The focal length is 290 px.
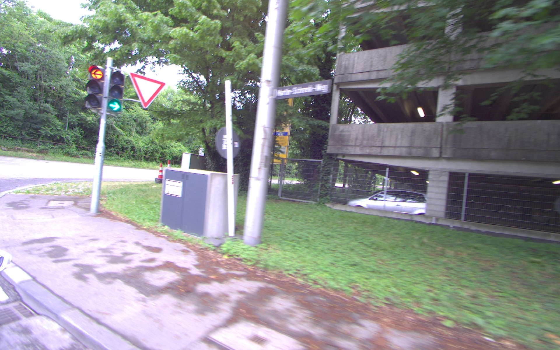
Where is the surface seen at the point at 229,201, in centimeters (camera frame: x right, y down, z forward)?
(-107, 38, 588)

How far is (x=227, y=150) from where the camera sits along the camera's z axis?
5.51m

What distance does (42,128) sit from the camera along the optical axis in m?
26.6

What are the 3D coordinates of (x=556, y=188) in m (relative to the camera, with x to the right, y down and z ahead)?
(13.14, 0.24, 13.72)

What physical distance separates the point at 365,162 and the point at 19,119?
95.5 feet

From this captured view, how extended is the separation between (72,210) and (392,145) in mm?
10054

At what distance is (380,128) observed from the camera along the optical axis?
11.0 m

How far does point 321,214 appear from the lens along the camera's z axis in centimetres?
941

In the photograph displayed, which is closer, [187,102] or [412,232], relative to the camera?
[412,232]

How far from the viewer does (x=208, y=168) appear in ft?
48.2

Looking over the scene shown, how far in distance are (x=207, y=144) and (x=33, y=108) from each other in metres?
22.4

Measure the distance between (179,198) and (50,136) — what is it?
2994 cm

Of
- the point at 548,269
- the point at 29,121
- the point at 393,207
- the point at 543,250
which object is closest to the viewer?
the point at 548,269

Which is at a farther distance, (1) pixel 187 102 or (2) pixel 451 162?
(1) pixel 187 102

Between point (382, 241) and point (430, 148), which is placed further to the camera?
point (430, 148)

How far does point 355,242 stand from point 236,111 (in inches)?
311

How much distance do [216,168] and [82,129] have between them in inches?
1071

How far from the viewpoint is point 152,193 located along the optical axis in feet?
33.2

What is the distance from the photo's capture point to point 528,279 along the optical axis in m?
4.57

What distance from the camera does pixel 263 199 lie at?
5.12 m

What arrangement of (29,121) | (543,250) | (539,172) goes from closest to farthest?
(543,250), (539,172), (29,121)

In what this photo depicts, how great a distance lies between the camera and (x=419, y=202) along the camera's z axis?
10.7 meters

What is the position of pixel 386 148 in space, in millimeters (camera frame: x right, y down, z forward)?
(3918, -1219, 10767)
